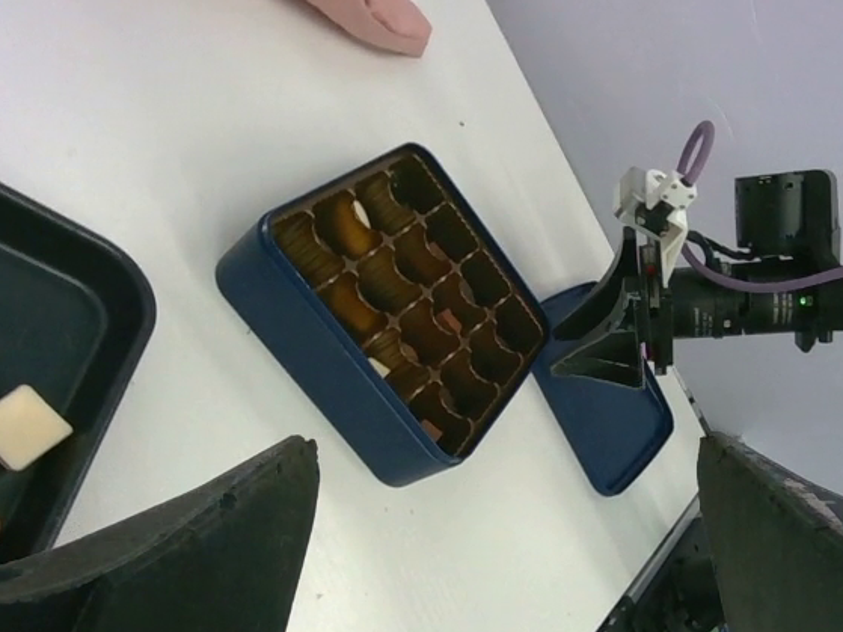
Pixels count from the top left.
Q1. Which way should the wrist camera pan, right or left, to push the tray at (92, 288) out of the image soonest?
A1. right

Q2. If you push the tray at (92, 288) toward the centre of the photo, on which side of it are you, left or right?
A2. left

Q3. Which vertical line of a 3x3 composition grid lies farther from the white square at (18, 427): right or left?
A3. right

